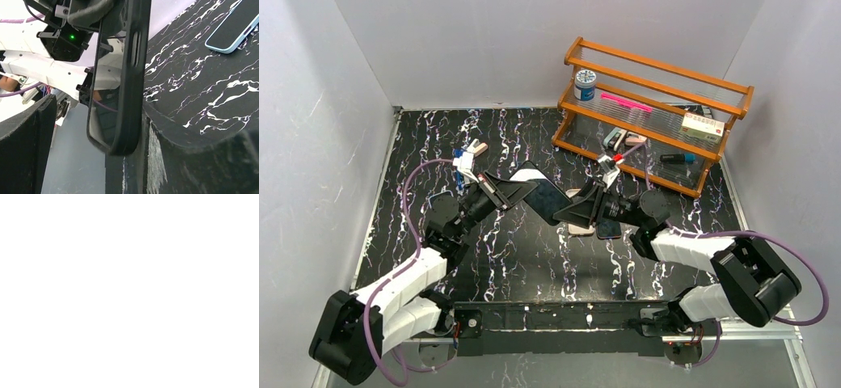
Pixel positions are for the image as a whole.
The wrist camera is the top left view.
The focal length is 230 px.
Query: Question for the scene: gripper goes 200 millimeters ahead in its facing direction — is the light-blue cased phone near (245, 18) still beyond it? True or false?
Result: True.
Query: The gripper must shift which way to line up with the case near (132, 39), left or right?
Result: Right.
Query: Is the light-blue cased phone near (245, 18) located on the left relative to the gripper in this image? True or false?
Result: False.
